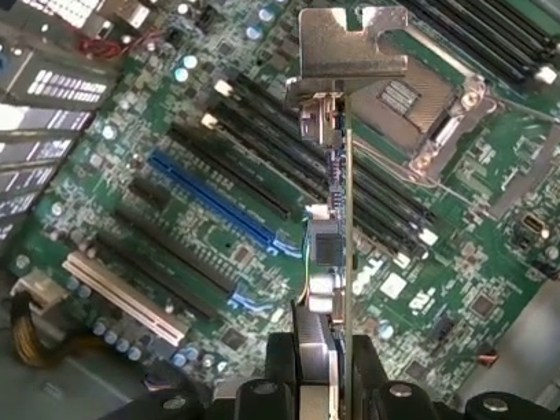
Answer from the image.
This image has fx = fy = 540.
| pixel (143, 217) depth estimate (millimeters) | 335 |
| range to pixel (383, 170) (millimeters) | 325 |
| distance from camera to pixel (358, 159) (millimeters) | 321 |
| d(pixel (143, 217), pixel (177, 277)) (millimeters) | 43 |
| distance from camera to pixel (282, 319) (millimeters) | 340 |
| pixel (198, 143) range from camera (millimeters) | 322 |
| pixel (523, 83) observed depth (millimeters) | 305 |
